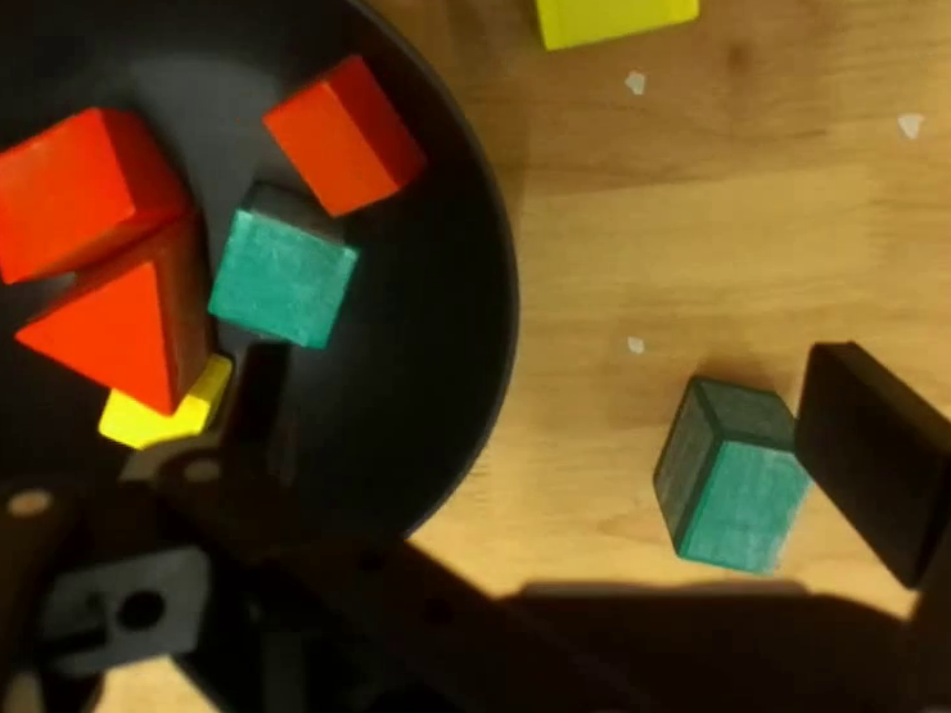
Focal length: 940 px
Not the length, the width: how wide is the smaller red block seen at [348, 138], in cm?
Around 2.8 centimetres across.
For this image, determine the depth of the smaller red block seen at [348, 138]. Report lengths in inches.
Somewhere near 8.9 inches.
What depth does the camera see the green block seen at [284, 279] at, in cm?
The depth is 24.7 centimetres.
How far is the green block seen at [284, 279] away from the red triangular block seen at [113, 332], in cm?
Looks like 4.6 centimetres.
